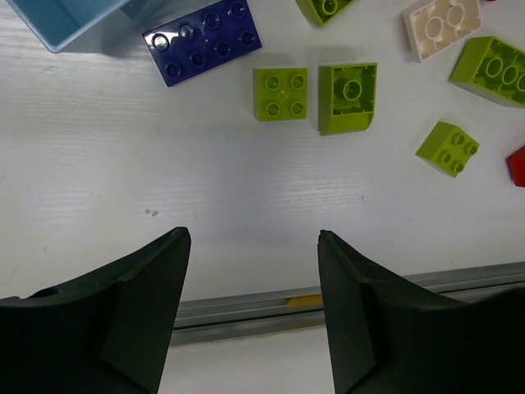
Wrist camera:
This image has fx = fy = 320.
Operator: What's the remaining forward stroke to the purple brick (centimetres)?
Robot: 11.1 centimeters.
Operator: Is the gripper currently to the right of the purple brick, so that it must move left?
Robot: Yes.
